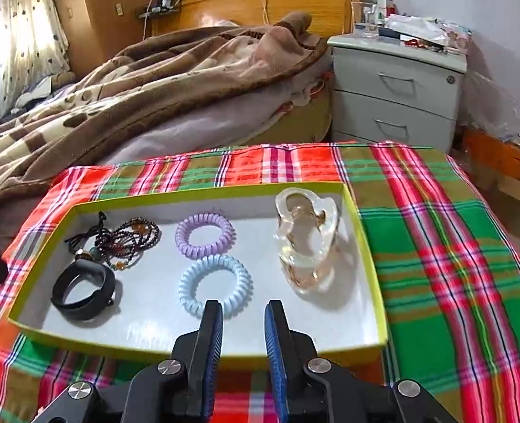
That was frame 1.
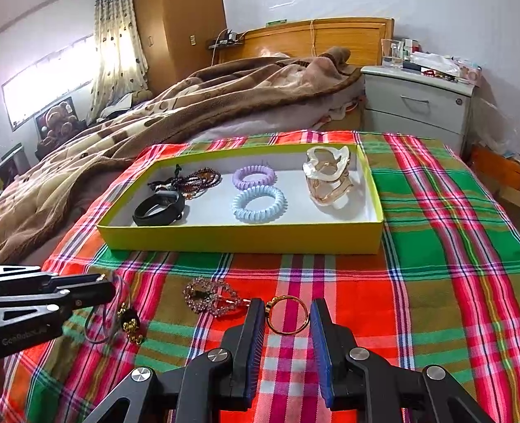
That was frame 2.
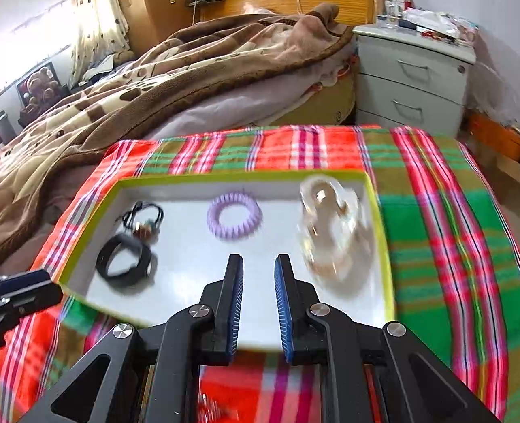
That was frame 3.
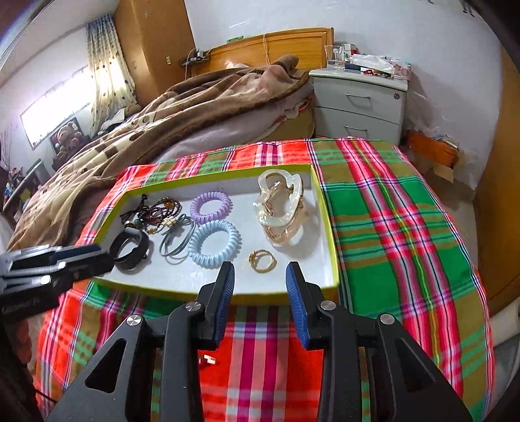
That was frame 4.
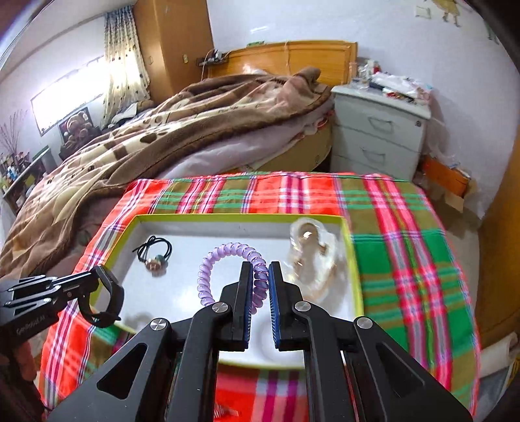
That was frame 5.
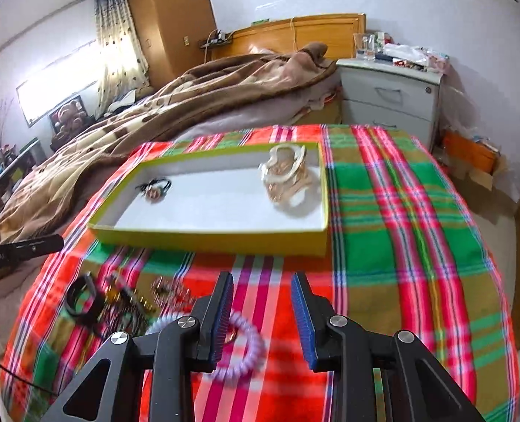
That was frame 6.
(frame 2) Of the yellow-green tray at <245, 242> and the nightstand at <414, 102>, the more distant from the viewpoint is the nightstand.
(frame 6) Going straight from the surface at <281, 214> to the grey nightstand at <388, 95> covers 0.738 m.
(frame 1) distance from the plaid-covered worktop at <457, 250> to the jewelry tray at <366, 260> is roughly 0.108 m
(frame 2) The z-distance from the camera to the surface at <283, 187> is 0.282 m.
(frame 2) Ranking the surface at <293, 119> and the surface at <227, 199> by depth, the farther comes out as the surface at <293, 119>.
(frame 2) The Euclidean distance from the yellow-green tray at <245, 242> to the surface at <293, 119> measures 0.585 m.
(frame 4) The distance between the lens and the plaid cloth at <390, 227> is 0.178 m.
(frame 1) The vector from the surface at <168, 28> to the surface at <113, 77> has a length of 0.864 m.
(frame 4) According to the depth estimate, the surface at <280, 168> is 0.228 m from the camera.
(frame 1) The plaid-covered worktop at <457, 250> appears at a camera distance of 0.217 m.
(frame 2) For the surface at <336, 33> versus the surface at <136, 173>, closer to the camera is the surface at <136, 173>.
